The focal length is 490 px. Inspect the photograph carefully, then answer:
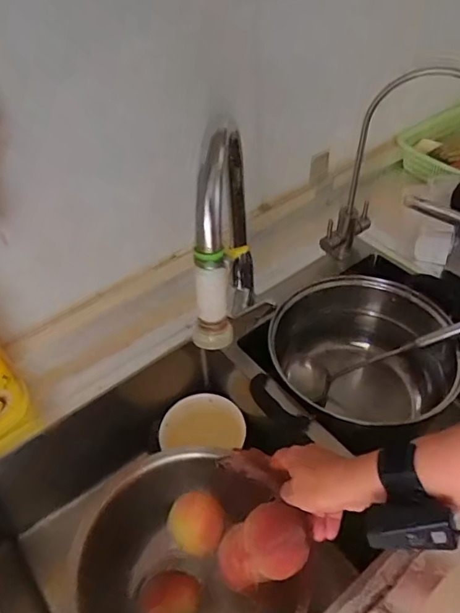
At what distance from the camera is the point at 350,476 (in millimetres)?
467

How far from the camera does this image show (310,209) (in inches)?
37.47

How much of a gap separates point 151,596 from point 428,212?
2.140 feet

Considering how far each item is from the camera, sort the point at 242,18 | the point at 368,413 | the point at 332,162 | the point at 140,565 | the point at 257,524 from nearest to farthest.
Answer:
the point at 257,524
the point at 140,565
the point at 242,18
the point at 368,413
the point at 332,162

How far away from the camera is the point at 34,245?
697mm

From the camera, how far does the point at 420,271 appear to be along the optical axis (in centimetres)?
85.2

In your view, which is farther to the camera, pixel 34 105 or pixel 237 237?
pixel 34 105

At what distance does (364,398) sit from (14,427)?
22.73 inches

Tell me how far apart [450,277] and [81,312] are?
601 millimetres

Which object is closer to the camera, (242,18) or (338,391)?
(242,18)

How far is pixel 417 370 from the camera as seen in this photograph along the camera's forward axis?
0.758m

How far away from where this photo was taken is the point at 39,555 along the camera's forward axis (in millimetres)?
742

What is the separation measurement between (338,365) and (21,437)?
532 millimetres

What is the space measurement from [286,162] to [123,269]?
416 millimetres

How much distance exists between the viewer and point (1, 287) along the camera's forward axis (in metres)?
0.650

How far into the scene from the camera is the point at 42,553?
0.743 metres

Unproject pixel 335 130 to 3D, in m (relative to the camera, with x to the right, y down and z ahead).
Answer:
(0.197, -0.329, 0.909)

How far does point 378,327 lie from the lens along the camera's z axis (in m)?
0.842

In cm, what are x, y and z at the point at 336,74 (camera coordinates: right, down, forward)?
(16.1, -35.1, 73.8)

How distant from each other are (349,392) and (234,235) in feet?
1.307

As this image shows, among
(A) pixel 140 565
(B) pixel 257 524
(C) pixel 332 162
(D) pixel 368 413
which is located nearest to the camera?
(B) pixel 257 524

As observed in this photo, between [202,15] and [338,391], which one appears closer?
[202,15]

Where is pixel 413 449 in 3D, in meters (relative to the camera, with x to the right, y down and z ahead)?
(0.169, 0.132, 0.451)
